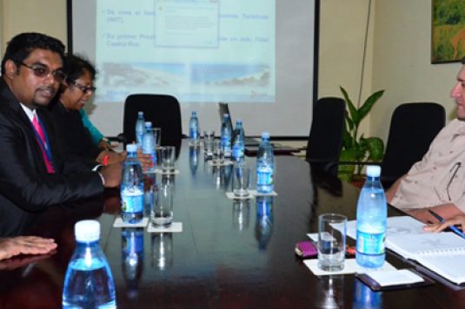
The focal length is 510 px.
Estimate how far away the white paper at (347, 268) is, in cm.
120.0
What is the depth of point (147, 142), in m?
3.13
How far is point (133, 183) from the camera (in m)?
1.59
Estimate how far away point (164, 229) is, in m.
1.52
